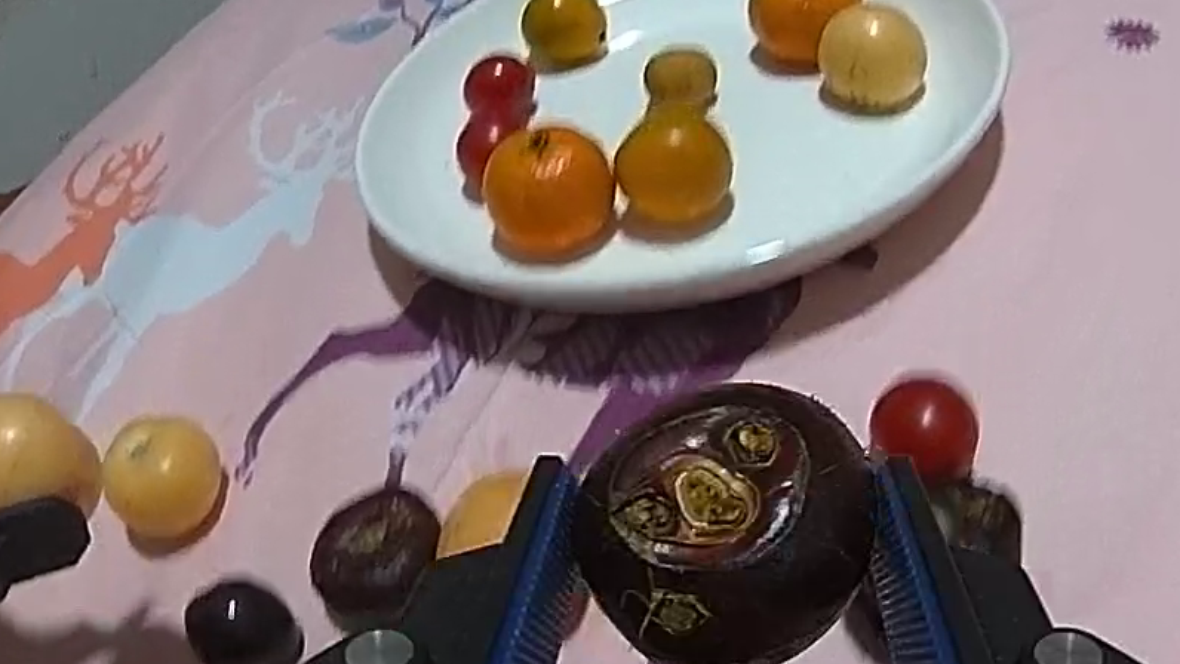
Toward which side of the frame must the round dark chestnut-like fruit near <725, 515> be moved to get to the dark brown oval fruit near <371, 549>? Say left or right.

left

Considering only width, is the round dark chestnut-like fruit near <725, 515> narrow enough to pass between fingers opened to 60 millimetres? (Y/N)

Y

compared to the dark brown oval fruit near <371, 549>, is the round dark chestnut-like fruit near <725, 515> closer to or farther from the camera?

closer

